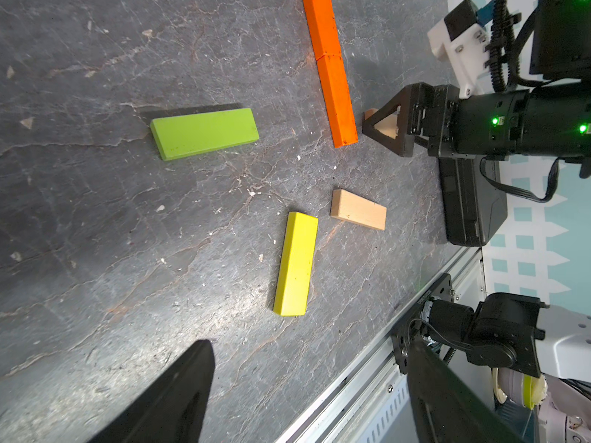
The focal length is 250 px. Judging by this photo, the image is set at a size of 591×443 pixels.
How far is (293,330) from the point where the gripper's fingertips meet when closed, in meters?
0.16

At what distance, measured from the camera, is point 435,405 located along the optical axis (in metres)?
0.07

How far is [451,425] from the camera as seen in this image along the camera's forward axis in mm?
66

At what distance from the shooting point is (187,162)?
0.19m

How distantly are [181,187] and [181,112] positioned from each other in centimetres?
5.2

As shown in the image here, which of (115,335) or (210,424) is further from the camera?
(210,424)

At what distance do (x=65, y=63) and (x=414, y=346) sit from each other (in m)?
0.23

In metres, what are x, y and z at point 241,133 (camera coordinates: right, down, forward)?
(-0.043, -0.066, 0.200)

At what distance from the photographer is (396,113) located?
0.28 metres

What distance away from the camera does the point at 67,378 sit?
0.15 metres

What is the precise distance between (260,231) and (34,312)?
143mm

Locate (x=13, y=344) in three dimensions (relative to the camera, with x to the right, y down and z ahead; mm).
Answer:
(-146, 60, 138)

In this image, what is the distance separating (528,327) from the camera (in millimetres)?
286

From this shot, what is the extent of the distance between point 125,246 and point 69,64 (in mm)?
104

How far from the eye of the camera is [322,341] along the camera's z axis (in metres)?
0.27

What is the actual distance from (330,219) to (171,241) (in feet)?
0.53

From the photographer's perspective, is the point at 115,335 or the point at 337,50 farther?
the point at 337,50

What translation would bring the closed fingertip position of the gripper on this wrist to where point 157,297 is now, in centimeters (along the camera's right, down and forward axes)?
(-9.9, 0.1, 8.0)

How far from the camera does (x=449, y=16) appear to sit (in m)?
0.25

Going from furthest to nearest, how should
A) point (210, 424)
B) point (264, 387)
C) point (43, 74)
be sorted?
1. point (264, 387)
2. point (210, 424)
3. point (43, 74)

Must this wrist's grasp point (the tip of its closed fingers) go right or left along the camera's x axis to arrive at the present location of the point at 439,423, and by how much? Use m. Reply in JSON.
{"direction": "right", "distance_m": 0.039}

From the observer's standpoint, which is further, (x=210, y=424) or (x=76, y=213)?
(x=210, y=424)

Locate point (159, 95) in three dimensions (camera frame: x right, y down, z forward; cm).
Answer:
(-9.5, -8.3, 17.6)

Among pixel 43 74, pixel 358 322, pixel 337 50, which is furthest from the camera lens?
pixel 358 322

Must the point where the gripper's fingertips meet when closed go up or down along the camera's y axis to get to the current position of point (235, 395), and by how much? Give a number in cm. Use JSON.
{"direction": "down", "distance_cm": 8.7}

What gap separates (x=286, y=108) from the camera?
0.24 m

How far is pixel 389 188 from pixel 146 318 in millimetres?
313
